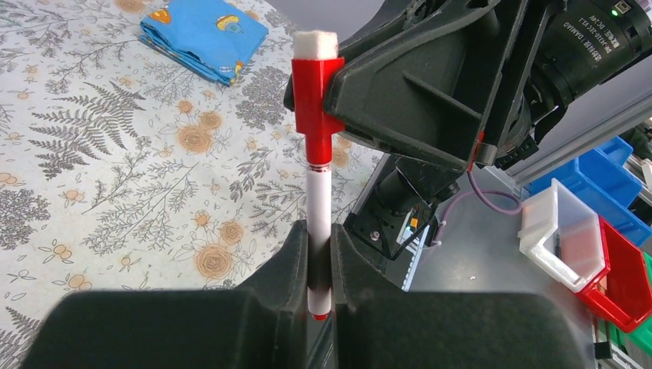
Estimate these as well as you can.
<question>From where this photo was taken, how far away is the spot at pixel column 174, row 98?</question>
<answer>I'd estimate 46.3 centimeters.</answer>
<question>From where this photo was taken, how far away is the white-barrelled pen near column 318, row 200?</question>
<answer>I'd estimate 11.6 centimeters.</answer>
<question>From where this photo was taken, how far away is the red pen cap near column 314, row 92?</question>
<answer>I'd estimate 10.0 centimeters.</answer>
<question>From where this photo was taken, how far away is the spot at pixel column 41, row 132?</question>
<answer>I'd estimate 36.5 centimeters.</answer>
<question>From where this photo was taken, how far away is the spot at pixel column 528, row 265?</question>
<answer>I'd estimate 61.7 centimeters.</answer>
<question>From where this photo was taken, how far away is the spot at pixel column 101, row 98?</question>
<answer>I'd estimate 41.5 centimeters.</answer>
